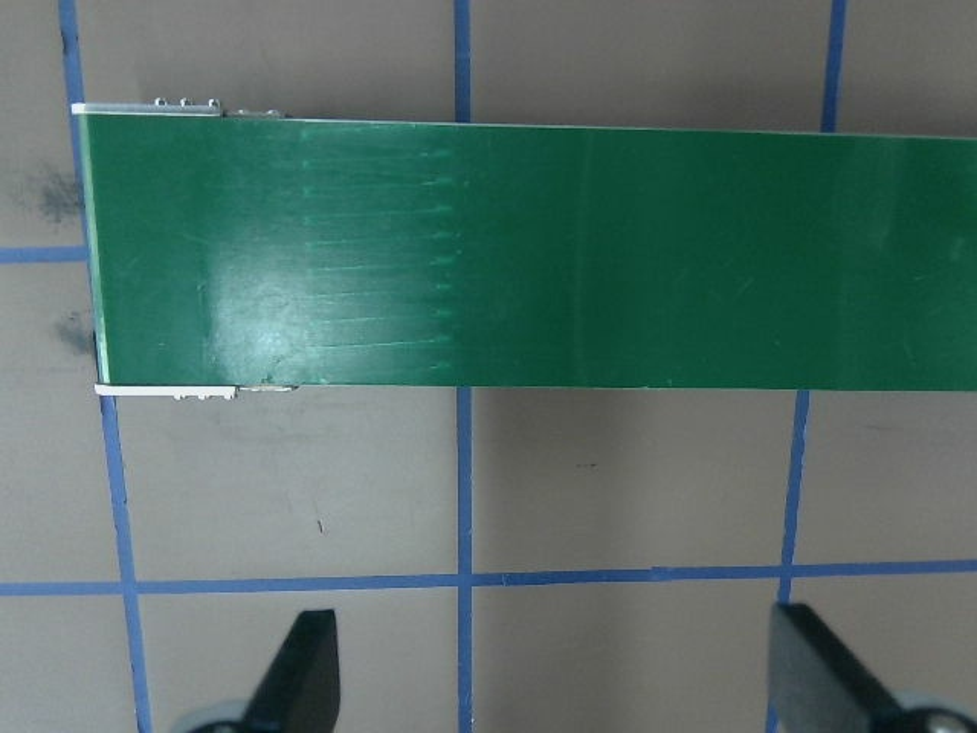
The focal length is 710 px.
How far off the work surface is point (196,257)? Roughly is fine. It's 67 mm up.
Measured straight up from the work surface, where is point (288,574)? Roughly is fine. Its height is 0 mm.
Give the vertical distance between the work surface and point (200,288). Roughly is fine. It's 67 mm up.
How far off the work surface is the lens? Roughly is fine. The camera is at 479 mm.
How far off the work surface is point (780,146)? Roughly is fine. Its height is 66 mm.
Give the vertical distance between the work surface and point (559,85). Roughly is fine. Its height is 0 mm.
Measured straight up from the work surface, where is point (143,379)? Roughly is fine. It's 70 mm up.
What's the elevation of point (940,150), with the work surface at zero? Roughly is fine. Its height is 63 mm.
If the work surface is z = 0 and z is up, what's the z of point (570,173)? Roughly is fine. Its height is 67 mm.
